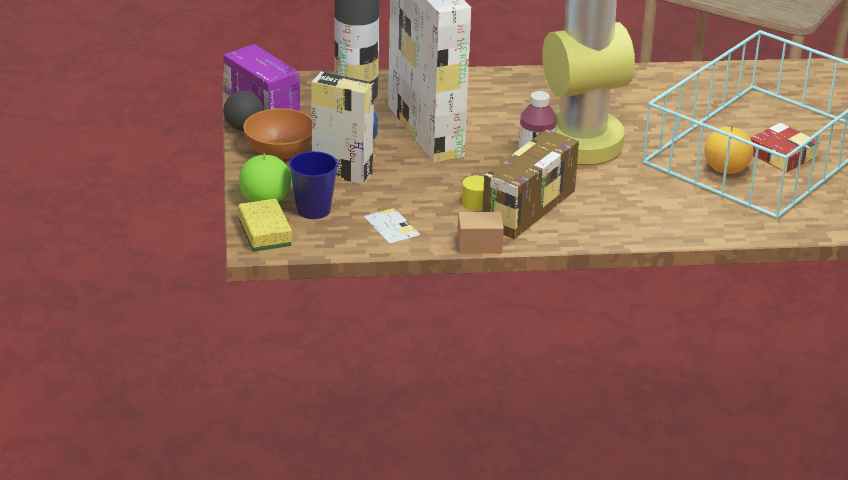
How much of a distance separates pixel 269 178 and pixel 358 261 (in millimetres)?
204

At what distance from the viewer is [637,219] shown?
9.619ft

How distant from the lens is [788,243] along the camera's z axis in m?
2.886

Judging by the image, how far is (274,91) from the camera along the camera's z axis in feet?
10.274

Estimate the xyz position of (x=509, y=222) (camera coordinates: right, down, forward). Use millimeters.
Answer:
(131, -27, 2864)

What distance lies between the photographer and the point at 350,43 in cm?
315.4

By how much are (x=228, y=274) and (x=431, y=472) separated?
1059mm

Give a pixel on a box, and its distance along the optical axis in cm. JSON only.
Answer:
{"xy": [344, 124], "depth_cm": 294.8}

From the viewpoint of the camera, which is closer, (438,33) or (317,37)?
(438,33)

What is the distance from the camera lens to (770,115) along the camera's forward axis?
3222 millimetres

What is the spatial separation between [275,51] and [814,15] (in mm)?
1544

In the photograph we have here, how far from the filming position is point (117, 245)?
437.8 cm

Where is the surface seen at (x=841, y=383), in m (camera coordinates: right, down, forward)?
(0.896, 0.308, 4.007)

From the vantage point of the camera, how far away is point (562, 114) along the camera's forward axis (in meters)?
3.071

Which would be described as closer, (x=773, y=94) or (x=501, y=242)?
(x=501, y=242)

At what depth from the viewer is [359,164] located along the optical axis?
2978 mm

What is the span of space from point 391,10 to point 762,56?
238.6 centimetres

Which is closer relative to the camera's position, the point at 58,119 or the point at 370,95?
the point at 370,95
